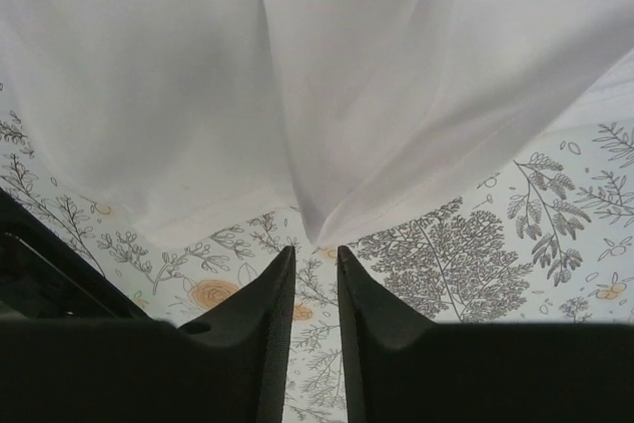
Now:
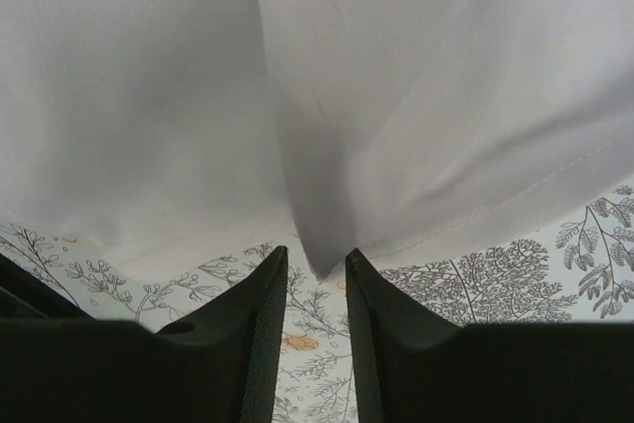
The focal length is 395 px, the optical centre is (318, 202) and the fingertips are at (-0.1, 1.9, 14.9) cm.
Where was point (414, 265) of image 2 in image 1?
[389, 229]
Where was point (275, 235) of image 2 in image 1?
[277, 205]
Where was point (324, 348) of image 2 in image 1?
[317, 317]
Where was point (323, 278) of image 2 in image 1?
[316, 247]
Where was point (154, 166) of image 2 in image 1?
[181, 146]
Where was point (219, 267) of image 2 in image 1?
[228, 237]
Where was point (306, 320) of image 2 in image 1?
[302, 289]
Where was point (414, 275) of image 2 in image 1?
[392, 244]
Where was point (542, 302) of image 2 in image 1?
[503, 270]
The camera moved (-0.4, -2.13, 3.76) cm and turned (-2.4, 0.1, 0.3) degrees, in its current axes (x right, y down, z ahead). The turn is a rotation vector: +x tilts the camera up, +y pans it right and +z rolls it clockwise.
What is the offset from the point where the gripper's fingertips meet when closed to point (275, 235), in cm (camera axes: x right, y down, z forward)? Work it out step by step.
In image 1: (277, 205)
Lens distortion: small
Without the rotation = (277, 205) rotated by (2.4, -0.1, -0.3) degrees = (276, 189)
Shift in y = 189 - 235 = -46 px
Pixels from centre = 189 - 202 = -13 px
Depth = (focal length · move down - pixels from centre · move ahead) / shift = (395 · (-2.13) - (-13) · 3.76) / (-46) = (-841.35 - (-48.88)) / (-46) = -792.47 / (-46) = 17.2 cm
Right of the camera = (x - centre x) · depth / focal length = (275 - 318) · 17.2 / 395 = -1.9 cm
Down from the camera = (y - centre y) · depth / focal length = (235 - 202) · 17.2 / 395 = 1.4 cm
Offset = (right, down, depth) - fingertips = (-1.9, 1.4, 17.2) - (-0.1, 1.9, 14.9) = (-1.8, -0.5, 2.3) cm
Is that point where the fingertips would close? no
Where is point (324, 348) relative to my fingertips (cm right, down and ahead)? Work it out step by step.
In image 1: (317, 317)
Lens distortion: small
Without the rotation = (317, 317) rotated by (2.4, -0.1, -0.3) degrees = (317, 299)
Shift in y = 299 - 348 = -49 px
Pixels from centre = 299 - 202 = 97 px
Depth = (focal length · move down - pixels from centre · move ahead) / shift = (395 · (-2.13) - 97 · 3.76) / (-49) = (-841.35 - 364.72) / (-49) = -1206.07 / (-49) = 24.6 cm
Right of the camera = (x - centre x) · depth / focal length = (324 - 318) · 24.6 / 395 = 0.4 cm
Down from the camera = (y - centre y) · depth / focal length = (348 - 202) · 24.6 / 395 = 9.1 cm
Offset = (right, down, depth) - fingertips = (0.4, 9.1, 24.6) - (-0.1, 1.9, 14.9) = (0.5, 7.2, 9.7) cm
Is that point where the fingertips would close? no
